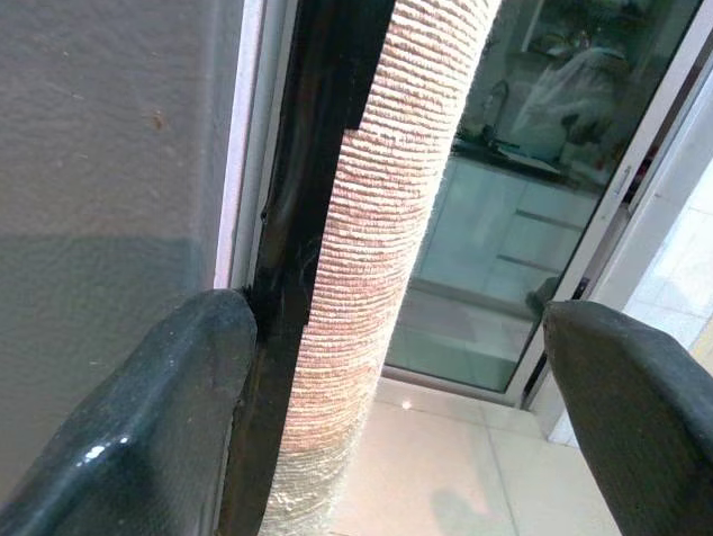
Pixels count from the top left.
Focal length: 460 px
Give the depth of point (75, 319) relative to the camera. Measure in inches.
around 3.9 in

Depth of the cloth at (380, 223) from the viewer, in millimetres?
around 90 mm

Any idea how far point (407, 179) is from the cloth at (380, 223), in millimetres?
around 11 mm

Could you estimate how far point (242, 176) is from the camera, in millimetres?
around 80 mm

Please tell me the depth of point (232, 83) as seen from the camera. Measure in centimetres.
around 7.6 cm

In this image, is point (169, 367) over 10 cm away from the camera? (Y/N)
N

